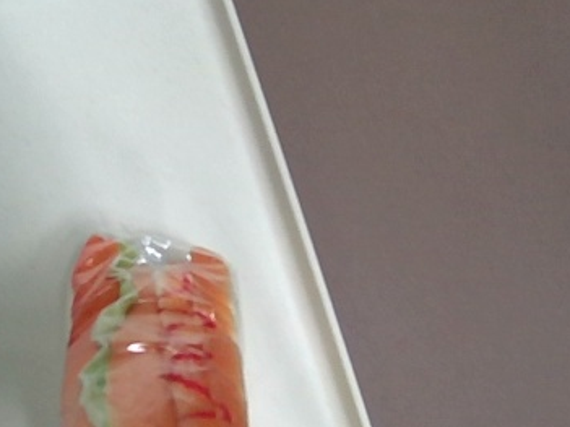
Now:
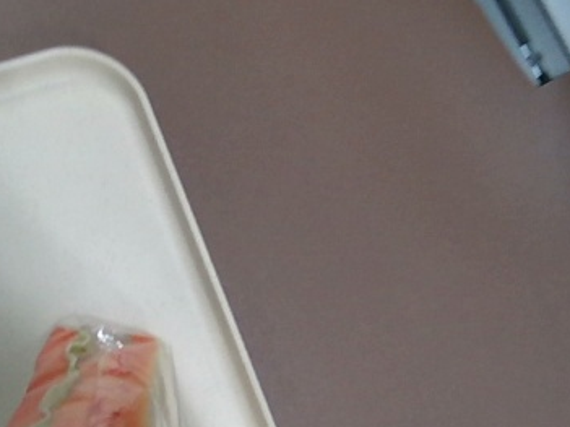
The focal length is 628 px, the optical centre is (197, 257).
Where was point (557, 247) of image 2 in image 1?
out of view
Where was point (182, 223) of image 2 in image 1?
[256, 130]
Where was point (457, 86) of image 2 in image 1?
out of view
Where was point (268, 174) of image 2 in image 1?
[354, 81]
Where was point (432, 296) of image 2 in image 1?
[525, 232]
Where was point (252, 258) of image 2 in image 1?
[331, 176]
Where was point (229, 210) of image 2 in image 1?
[309, 119]
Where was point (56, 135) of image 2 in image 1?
[117, 19]
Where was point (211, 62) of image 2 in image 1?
out of view
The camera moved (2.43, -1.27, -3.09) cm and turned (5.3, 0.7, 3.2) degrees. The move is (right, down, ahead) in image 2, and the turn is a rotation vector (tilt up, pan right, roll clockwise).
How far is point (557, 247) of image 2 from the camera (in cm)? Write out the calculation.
Same point in image 1: out of view, so can't triangulate
Estimated depth: about 31.6 cm
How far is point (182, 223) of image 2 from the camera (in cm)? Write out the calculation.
Same point in image 1: (256, 130)
Lens distortion: small
Without the rotation = (256, 130) rotated by (-5.3, -0.7, -3.2) degrees = (242, 187)
Parallax in x = 242 - 182 = 60 px
Pixels from centre = 242 - 197 = 45 px
Depth = (focal length * move right - pixels from centre * move ahead) / parallax = (628 * 2.43 - 45 * (-3.09)) / 60 = (1526.04 - (-139.05)) / 60 = 1665.09 / 60 = 27.8 cm
